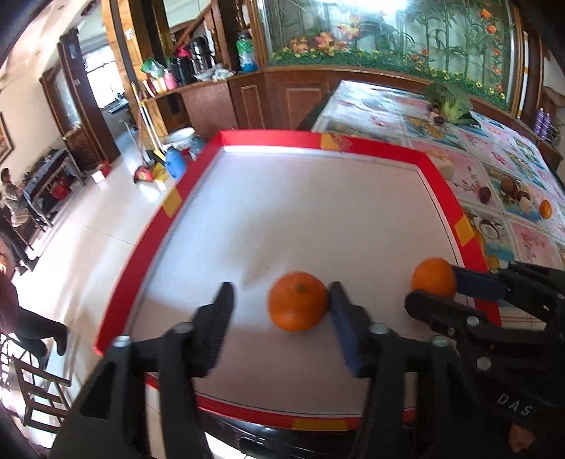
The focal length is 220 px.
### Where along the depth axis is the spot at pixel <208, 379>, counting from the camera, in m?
Approx. 0.10 m

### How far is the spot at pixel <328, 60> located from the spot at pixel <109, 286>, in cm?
Approx. 191 cm

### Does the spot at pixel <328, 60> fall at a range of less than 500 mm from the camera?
No

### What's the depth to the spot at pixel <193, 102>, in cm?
Approx. 121 cm

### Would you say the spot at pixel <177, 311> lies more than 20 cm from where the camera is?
No

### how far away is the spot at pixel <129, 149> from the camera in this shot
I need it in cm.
Approx. 251 cm

